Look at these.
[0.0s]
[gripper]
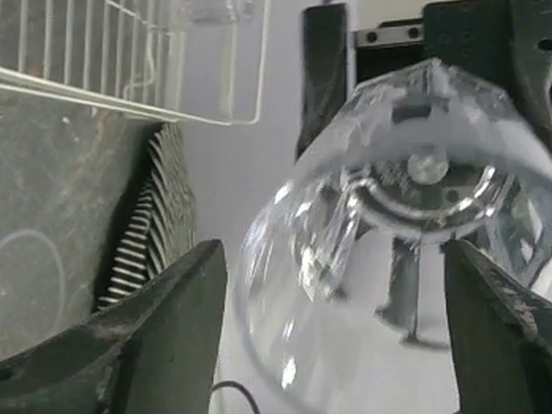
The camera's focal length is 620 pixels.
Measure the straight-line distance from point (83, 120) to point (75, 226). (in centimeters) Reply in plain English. They're about 9.4 centimetres apart.
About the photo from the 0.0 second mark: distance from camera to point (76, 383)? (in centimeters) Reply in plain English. About 7.1 centimetres from the camera.
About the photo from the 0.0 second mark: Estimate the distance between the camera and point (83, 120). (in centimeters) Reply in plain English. The camera is 56.7 centimetres from point (83, 120).
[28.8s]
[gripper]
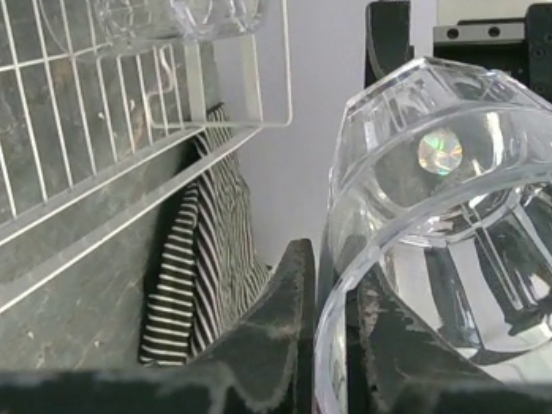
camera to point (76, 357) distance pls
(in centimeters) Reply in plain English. Maybe 50.4 centimetres.
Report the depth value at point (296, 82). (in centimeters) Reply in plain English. 76.6 centimetres or so.
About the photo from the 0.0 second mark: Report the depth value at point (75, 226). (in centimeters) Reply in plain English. 56.7 centimetres or so.
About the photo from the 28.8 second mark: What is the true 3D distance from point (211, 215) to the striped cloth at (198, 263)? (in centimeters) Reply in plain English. Approximately 4.8 centimetres.
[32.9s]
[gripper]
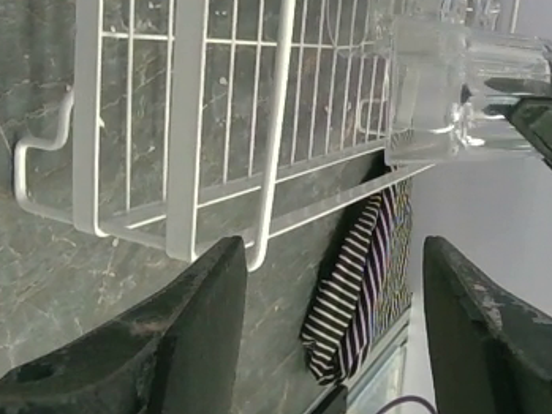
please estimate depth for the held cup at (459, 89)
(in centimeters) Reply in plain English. 30.5 centimetres from the camera.
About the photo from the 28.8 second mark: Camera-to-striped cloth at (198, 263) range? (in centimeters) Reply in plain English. About 61.8 centimetres.
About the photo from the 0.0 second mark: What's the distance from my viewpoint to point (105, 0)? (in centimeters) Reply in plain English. It's about 57.1 centimetres away.
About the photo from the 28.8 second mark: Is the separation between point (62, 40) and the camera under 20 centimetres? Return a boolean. False
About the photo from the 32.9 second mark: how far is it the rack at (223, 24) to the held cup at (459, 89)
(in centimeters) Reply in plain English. 18.0 centimetres or so.
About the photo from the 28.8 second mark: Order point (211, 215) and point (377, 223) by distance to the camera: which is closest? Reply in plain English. Point (377, 223) is closer.
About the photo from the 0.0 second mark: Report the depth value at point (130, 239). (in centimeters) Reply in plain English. Close to 62.3 centimetres.
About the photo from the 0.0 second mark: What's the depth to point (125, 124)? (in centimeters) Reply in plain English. Estimated at 64.5 centimetres.
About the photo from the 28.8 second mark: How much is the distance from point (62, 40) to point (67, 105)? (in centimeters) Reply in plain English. That's roughly 4.8 centimetres.
